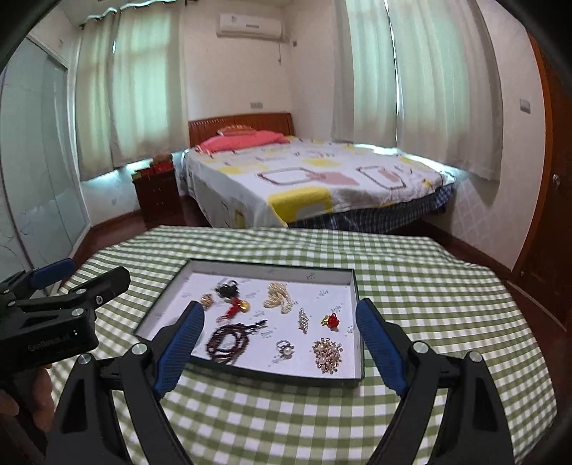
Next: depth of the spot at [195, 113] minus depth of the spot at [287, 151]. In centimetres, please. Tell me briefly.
By about 51.0 cm.
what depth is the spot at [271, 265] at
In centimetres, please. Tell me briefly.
Roughly 40.3 cm.
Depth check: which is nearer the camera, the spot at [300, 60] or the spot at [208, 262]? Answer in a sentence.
The spot at [208, 262] is nearer the lens.
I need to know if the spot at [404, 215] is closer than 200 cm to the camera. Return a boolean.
True
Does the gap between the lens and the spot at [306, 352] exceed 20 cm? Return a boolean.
True
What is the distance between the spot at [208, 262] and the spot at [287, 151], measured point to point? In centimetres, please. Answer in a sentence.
They're about 137.9 cm apart.
